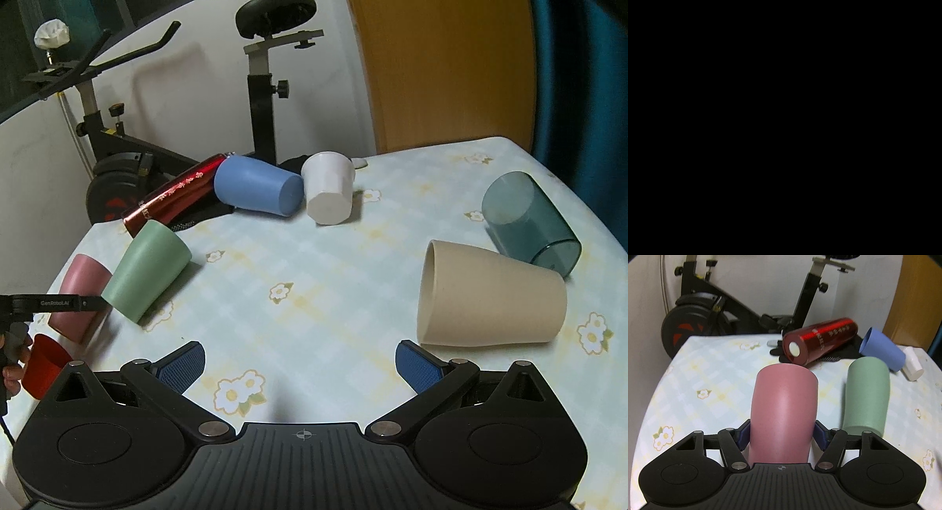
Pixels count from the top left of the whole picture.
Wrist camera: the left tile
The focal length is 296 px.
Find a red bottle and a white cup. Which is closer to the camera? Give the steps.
Red bottle: pixel (174, 194), depth ≈ 38.2 cm
White cup: pixel (330, 188), depth ≈ 29.1 cm
Comparison: 29.1 < 38.2
Closer to the camera: white cup
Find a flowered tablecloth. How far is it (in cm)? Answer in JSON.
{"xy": [314, 266], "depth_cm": 28.5}
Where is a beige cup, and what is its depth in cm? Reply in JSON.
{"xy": [491, 293], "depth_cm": 15.0}
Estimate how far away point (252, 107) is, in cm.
67.9
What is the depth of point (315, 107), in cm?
92.4
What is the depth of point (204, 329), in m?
0.265
